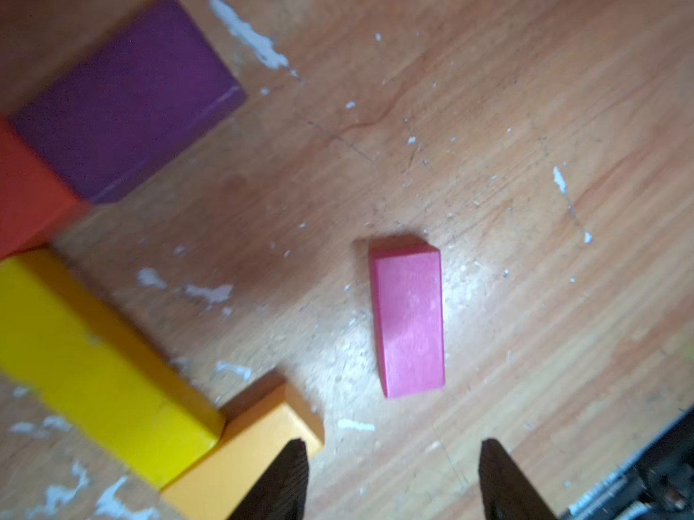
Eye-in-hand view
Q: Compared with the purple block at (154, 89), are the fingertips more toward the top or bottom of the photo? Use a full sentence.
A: The fingertips are closer to the bottom edge than the purple block at (154, 89).
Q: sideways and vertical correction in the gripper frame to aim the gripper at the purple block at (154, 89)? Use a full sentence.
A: To line the gripper up with the purple block at (154, 89) in its own frame, it should move 2.9 in left and 3.6 in up.
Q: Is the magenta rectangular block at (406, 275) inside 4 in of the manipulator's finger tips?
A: yes
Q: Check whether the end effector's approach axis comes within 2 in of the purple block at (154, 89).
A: no
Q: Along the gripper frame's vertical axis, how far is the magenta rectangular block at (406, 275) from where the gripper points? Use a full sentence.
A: The up/down offset of the magenta rectangular block at (406, 275) from the tool axis, in gripper coordinates, is 1.2 in up.
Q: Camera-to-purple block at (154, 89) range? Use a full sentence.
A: As far as I can tell, the purple block at (154, 89) is 3.9 in from the camera.
